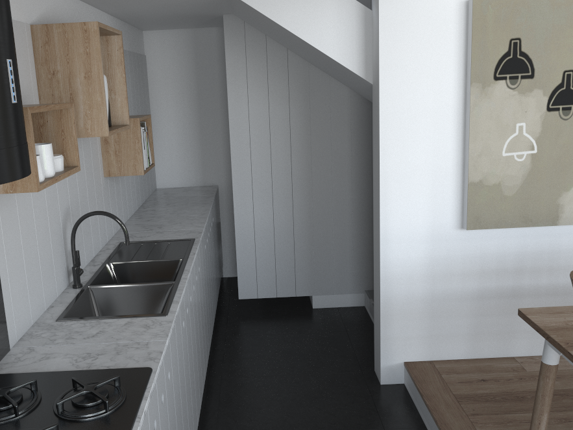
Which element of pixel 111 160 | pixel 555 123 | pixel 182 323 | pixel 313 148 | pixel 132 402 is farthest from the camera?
pixel 313 148

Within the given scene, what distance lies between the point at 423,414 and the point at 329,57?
2.00 meters

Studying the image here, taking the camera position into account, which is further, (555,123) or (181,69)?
(181,69)

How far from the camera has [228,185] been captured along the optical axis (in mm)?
5250

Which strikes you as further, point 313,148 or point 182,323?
point 313,148

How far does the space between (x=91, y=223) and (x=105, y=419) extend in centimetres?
170

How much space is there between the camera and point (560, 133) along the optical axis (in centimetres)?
314

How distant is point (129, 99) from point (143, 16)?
619 mm

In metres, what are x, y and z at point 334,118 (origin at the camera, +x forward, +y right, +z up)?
(4.31, 0.36, 0.72)

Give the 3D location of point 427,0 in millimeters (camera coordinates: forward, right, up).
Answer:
(3003, 731, 1113)

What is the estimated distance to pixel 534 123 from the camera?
10.2 ft

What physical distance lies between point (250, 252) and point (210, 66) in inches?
68.1

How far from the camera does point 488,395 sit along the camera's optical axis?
3080mm

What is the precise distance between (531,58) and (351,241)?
1.96 metres

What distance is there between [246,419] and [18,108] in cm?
240

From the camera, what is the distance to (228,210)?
530 centimetres

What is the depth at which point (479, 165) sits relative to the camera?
124 inches

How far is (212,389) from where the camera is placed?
3.46m

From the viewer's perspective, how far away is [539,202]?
322 centimetres

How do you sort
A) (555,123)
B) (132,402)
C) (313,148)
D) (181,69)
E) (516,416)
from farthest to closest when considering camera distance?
1. (181,69)
2. (313,148)
3. (555,123)
4. (516,416)
5. (132,402)

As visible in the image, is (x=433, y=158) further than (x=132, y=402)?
Yes

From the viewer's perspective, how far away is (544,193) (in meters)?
3.21

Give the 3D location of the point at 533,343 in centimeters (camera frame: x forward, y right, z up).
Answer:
(348, 144, -75)
